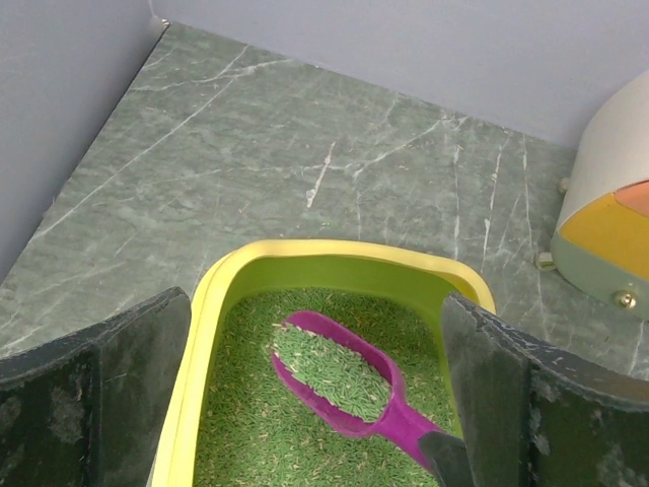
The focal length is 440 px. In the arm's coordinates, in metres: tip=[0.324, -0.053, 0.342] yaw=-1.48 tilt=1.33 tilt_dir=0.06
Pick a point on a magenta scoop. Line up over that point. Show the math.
Magenta scoop: at (401, 425)
Going straight down, the gripper lands at: (285, 381)
Error right in the picture ≈ 0.065 m
Error up in the picture ≈ -0.032 m
Picture right, in the arm's axes = (cos(yaw), sin(yaw)) = (cos(-1.48), sin(-1.48)) = (0.091, -0.996)
Picture up, in the arm's axes = (-sin(yaw), cos(yaw)) = (0.996, 0.091)
Move = error right · picture right + error up · picture up = 0.065 · (0.091, -0.996) + (-0.032) · (0.996, 0.091) = (-0.026, -0.068) m
Target = tip + move = (0.324, -0.053) + (-0.026, -0.068) = (0.298, -0.121) m
Distance to move = √((-0.026)² + (-0.068)²) = 0.073 m
Lined up to begin with (within 0.02 m)? 0.073 ≥ 0.02, so no
